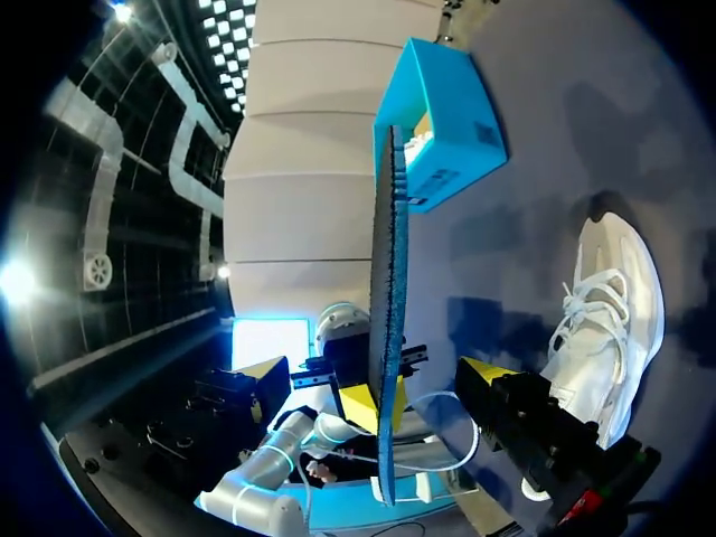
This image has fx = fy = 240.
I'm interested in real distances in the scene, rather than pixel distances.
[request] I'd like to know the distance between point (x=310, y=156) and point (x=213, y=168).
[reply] 17 feet
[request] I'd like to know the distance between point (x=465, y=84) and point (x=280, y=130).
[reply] 6 feet
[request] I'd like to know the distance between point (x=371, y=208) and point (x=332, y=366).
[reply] 6 feet
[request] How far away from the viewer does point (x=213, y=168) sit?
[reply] 16 feet
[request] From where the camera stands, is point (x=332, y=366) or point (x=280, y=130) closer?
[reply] point (x=332, y=366)
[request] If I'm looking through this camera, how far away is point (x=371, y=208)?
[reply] 6 feet
